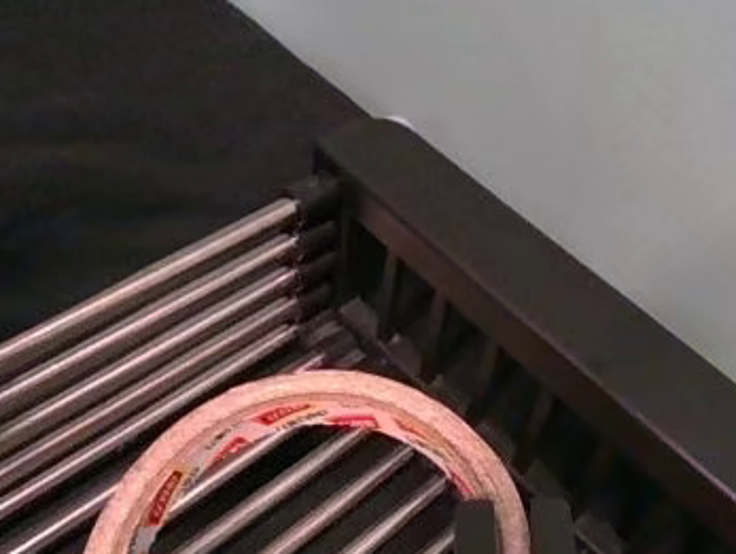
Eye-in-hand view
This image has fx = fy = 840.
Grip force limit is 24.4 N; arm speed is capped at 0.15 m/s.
Please estimate how far the spot at 533,334 lies from the black box located at 647,385. In cm, please. A rough figure will do. Answer: 3 cm.
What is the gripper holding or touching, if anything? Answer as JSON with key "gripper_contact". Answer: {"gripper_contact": "roll of tape"}
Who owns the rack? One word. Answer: Unknown
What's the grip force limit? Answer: 24.4 N
Looking at this photo, is the spot at 323,194 or the black box located at 647,385 farther from where the picture was taken? Answer: The spot at 323,194.
distance from the spot at 397,296 to the spot at 244,283 in cm? A rough figure will do. Answer: 5 cm.
How far into the scene is the spot at 599,451, counting from the camera in cm? A rough figure will do. Answer: 23 cm.
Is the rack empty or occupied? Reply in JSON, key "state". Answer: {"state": "occupied"}
